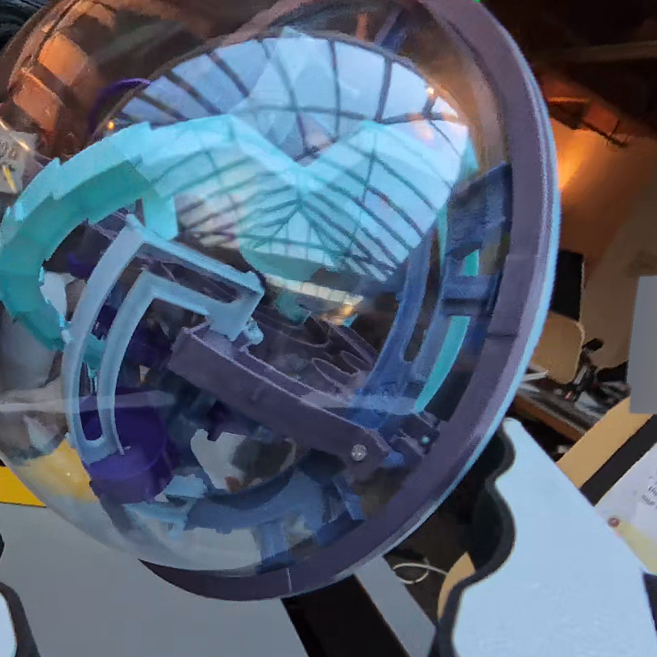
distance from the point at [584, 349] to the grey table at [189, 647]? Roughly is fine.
77 inches
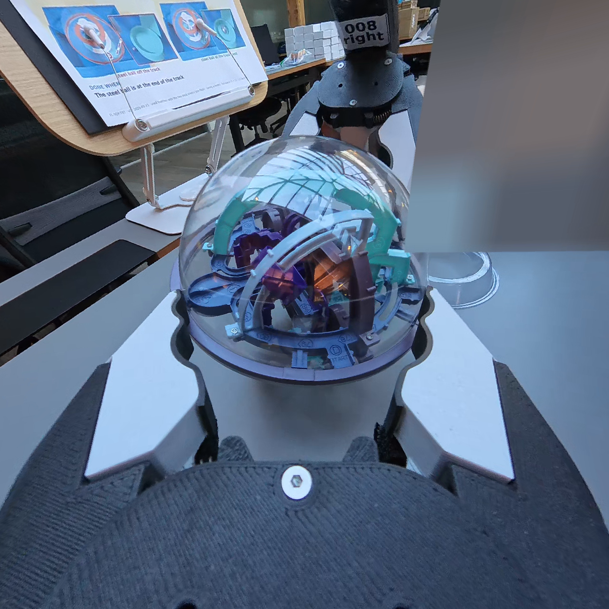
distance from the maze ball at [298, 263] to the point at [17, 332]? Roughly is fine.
14 inches
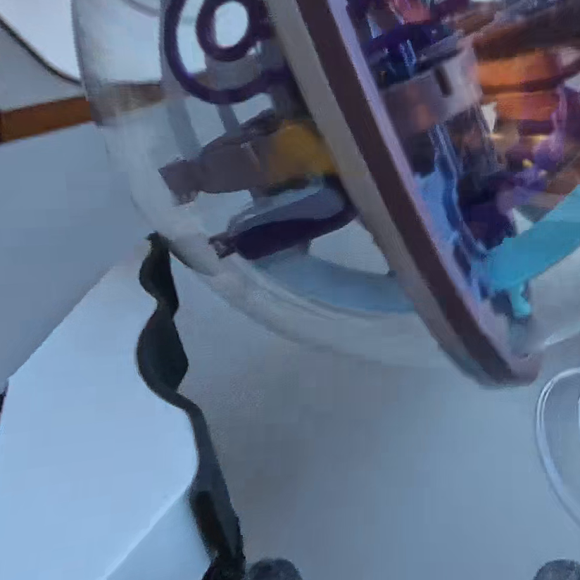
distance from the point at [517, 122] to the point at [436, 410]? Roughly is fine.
9 inches
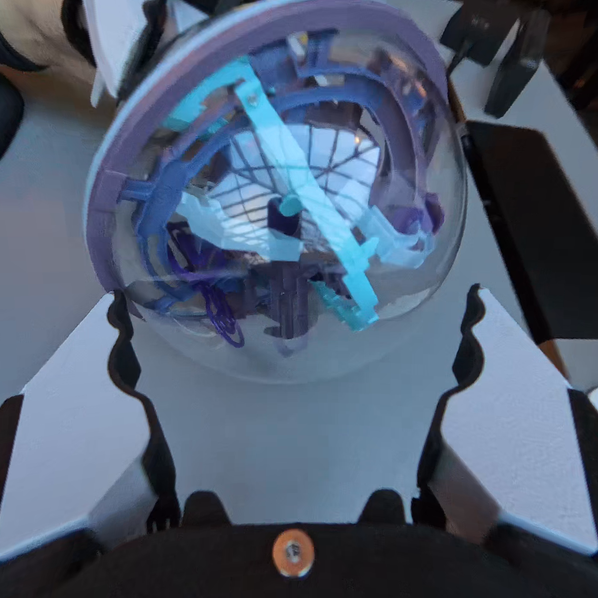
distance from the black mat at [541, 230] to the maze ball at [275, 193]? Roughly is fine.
13 inches
